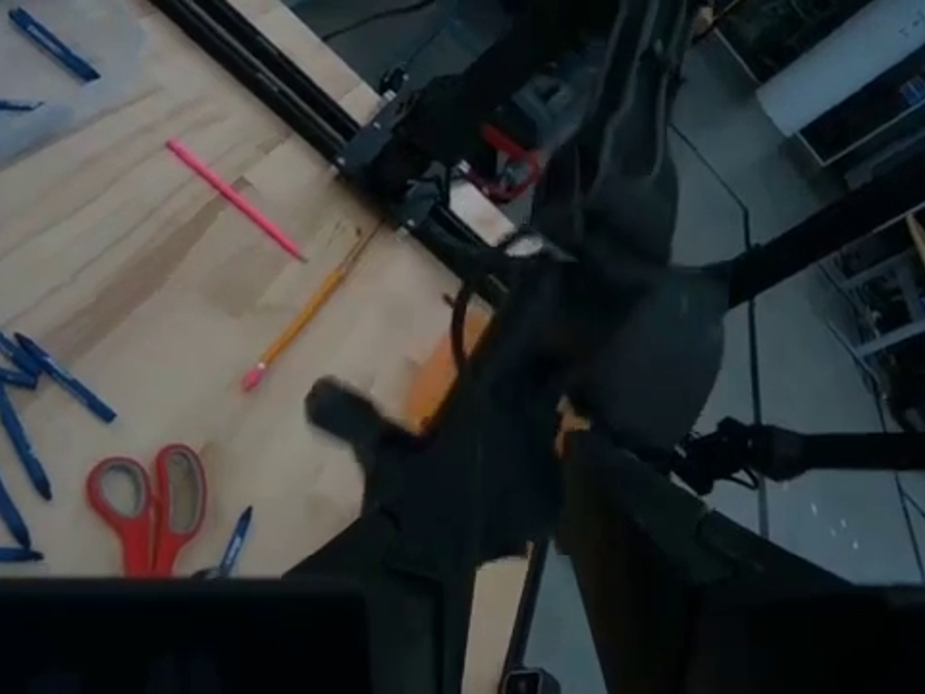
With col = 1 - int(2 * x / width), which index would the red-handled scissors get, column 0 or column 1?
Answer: Column 1
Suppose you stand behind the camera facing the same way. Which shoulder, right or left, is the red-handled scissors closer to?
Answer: Left
